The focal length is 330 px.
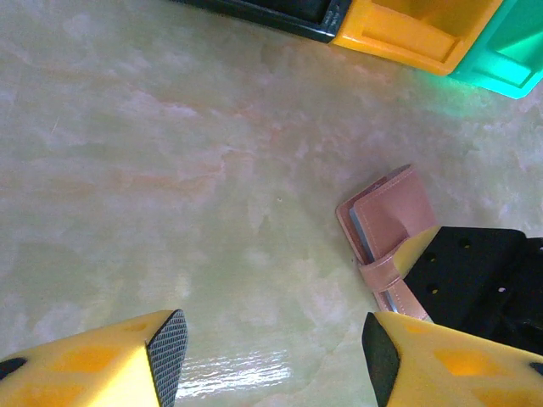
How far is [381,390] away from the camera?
0.08m

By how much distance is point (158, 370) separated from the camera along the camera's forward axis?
2.96 inches

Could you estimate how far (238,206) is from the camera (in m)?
0.20

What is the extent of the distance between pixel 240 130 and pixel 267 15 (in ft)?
0.22

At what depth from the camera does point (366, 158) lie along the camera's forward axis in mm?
256

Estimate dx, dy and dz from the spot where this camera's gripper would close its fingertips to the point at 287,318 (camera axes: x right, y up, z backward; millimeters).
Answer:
(9, -42, -113)

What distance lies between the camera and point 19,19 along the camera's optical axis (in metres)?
0.16

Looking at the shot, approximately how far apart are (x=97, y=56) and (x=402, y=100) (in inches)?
9.14

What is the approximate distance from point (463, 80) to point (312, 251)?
202 millimetres

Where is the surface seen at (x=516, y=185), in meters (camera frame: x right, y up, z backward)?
(0.269, 0.020, -0.363)

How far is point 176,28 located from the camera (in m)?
0.19

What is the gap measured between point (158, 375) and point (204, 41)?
0.19 m

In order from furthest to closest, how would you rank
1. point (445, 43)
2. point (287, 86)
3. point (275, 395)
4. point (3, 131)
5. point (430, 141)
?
point (430, 141), point (445, 43), point (287, 86), point (275, 395), point (3, 131)

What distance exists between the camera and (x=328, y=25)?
0.20 m

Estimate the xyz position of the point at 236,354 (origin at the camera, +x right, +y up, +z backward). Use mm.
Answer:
(-20, -87, -190)

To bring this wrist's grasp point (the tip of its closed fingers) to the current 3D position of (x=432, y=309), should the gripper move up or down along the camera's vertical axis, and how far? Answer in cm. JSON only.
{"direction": "down", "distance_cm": 2.2}

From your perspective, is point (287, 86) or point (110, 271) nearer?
point (110, 271)

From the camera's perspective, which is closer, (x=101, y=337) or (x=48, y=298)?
(x=101, y=337)

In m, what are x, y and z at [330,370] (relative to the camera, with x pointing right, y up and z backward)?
(0.039, -0.112, -0.220)

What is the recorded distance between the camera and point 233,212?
0.652ft

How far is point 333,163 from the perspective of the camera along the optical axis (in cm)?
24.0

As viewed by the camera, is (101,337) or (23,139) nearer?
(101,337)

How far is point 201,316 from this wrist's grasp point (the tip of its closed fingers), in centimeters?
10.2

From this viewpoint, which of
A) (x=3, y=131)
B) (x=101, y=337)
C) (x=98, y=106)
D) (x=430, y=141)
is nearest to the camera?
(x=101, y=337)

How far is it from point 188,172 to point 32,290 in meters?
0.09

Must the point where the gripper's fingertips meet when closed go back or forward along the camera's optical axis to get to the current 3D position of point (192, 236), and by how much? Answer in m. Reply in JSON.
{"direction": "forward", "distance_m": 0.090}

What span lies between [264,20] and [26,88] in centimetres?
12.8
